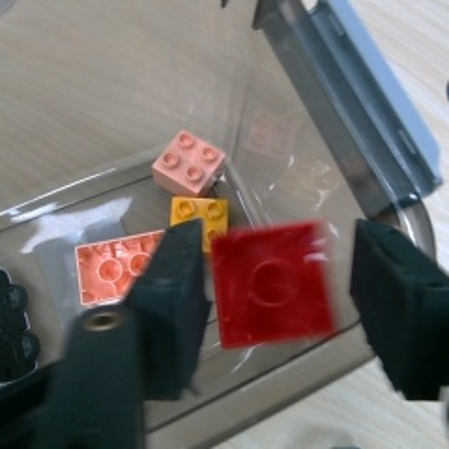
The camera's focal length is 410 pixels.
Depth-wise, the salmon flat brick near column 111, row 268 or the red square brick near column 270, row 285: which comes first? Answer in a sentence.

Between the salmon flat brick near column 111, row 268 and the red square brick near column 270, row 285, the lens is nearest to the red square brick.

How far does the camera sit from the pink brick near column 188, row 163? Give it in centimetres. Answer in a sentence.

The distance from the camera to the pink brick near column 188, row 163 is 23.8 cm.

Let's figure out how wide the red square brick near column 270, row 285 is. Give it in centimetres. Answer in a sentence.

For the red square brick near column 270, row 285, the width is 2.6 cm.

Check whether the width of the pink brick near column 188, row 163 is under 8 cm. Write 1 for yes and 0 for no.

1

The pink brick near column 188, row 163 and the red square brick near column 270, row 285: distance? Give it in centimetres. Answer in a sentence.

The distance of the pink brick near column 188, row 163 from the red square brick near column 270, row 285 is about 15.5 cm.

